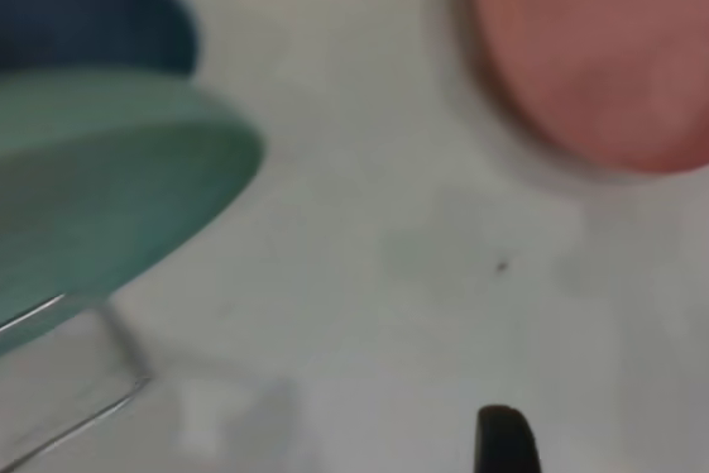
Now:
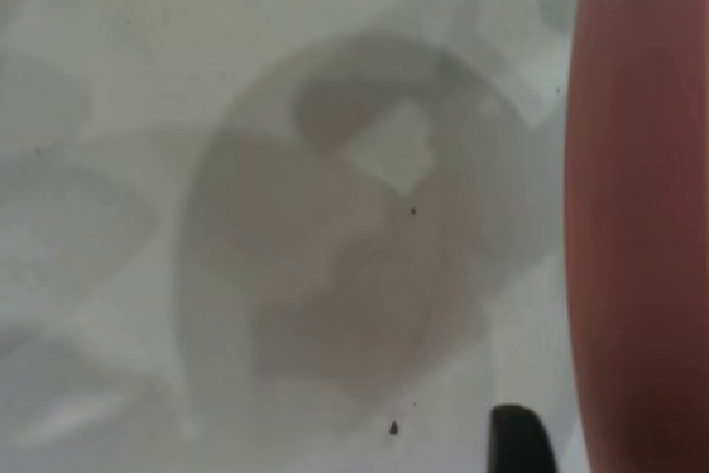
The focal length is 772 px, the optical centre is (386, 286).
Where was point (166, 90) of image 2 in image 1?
[343, 35]
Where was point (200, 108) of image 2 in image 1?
[366, 46]
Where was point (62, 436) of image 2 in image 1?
[290, 263]
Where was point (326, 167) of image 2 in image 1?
[455, 84]
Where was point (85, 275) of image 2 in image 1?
[298, 161]
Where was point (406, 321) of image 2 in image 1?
[517, 198]
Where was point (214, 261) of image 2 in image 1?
[379, 152]
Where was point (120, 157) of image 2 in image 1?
[316, 82]
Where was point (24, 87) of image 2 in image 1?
[256, 38]
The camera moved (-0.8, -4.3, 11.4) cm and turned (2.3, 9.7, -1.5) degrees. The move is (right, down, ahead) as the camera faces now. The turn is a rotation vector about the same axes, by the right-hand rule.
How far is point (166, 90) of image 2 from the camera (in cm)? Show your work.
Same point in image 1: (343, 35)
Lens distortion: small
Corrected for the turn = (343, 35) rotated by (-2.3, -9.7, 1.5) degrees = (217, 61)
Shift in x = 217 - 166 = 51 px
Pixels from centre = 217 - 386 = -169 px
Depth = (focal length * move right - pixels from centre * move ahead) / shift = (772 * (-0.8) - (-169) * 11.4) / 51 = (-617.6 - (-1926.6)) / 51 = 1309 / 51 = 25.7 cm
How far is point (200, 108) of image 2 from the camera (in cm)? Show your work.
Same point in image 1: (366, 46)
Lens distortion: small
Corrected for the turn = (366, 46) rotated by (-2.3, -9.7, 1.5) degrees = (240, 73)
Shift in x = 240 - 200 = 40 px
Pixels from centre = 240 - 386 = -146 px
Depth = (focal length * move right - pixels from centre * move ahead) / shift = (772 * (-0.8) - (-146) * 11.4) / 40 = (-617.6 - (-1664.4)) / 40 = 1046.8 / 40 = 26.2 cm
